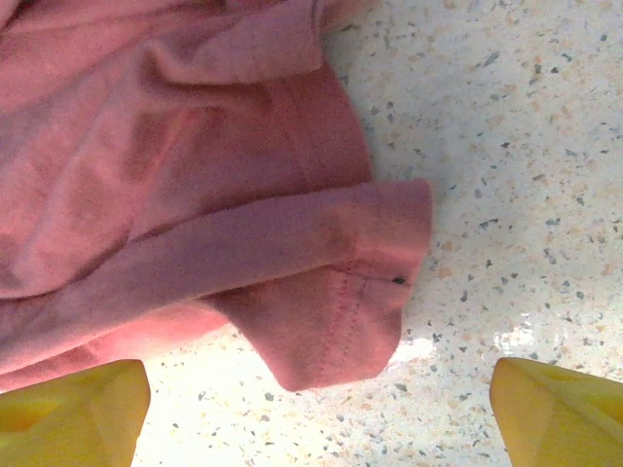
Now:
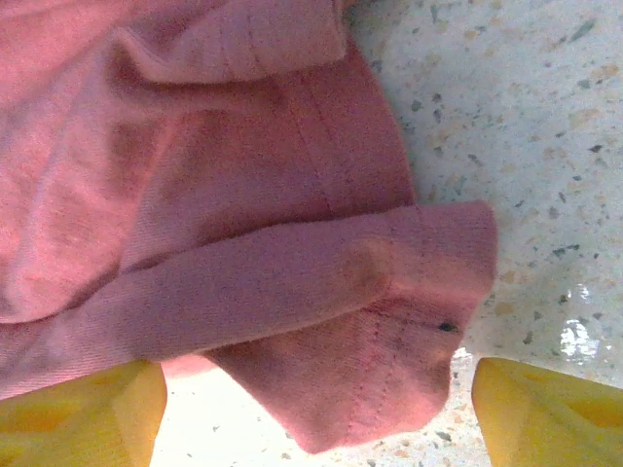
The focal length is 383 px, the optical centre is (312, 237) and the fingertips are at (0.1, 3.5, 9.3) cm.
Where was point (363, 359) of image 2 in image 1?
[333, 310]
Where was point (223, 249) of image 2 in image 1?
[221, 218]
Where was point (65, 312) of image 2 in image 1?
[71, 282]
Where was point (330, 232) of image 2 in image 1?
[307, 201]
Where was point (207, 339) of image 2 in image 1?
[209, 285]
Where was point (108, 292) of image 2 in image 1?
[118, 258]
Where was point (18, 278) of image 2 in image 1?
[32, 252]
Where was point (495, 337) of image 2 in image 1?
[439, 296]
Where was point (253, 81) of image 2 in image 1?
[252, 84]
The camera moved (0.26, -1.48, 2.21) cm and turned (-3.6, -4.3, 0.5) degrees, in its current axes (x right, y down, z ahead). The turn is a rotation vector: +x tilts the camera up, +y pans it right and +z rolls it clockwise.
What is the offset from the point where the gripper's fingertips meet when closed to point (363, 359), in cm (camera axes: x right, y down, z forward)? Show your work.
Same point in image 1: (333, 310)
Lens distortion: small
Corrected for the turn = (333, 310) rotated by (3.6, 4.3, -0.5) degrees = (362, 285)
Shift in y = 285 - 359 = -74 px
Pixels from centre = 285 - 237 = 48 px
Depth = (focal length * move down - pixels from centre * move ahead) / shift = (383 * (-1.48) - 48 * 2.21) / (-74) = (-566.84 - 106.08) / (-74) = -672.92 / (-74) = 9.1 cm
Right of the camera = (x - centre x) * depth / focal length = (363 - 312) * 9.1 / 383 = 1.2 cm
Down from the camera = (y - centre y) * depth / focal length = (359 - 237) * 9.1 / 383 = 2.9 cm
From the fingertips = (right, down, depth) - fingertips = (1.2, 2.9, 9.1) - (0.1, 3.5, 9.3) = (1.1, -0.6, -0.2) cm
Between the fingers? yes
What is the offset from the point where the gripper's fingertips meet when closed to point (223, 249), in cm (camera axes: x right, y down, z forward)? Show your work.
Same point in image 1: (221, 218)
Lens distortion: small
Corrected for the turn = (221, 218) rotated by (3.6, 4.3, -0.5) degrees = (250, 195)
Shift in y = 195 - 249 = -54 px
Pixels from centre = 195 - 237 = -42 px
Depth = (focal length * move down - pixels from centre * move ahead) / shift = (383 * (-1.48) - (-42) * 2.21) / (-54) = (-566.84 - (-92.82)) / (-54) = -474.02 / (-54) = 8.8 cm
Right of the camera = (x - centre x) * depth / focal length = (223 - 312) * 8.8 / 383 = -2.0 cm
Down from the camera = (y - centre y) * depth / focal length = (249 - 237) * 8.8 / 383 = 0.3 cm
From the fingertips = (right, down, depth) - fingertips = (-2.0, 0.3, 8.8) - (0.1, 3.5, 9.3) = (-2.1, -3.2, -0.5) cm
Between the fingers? no
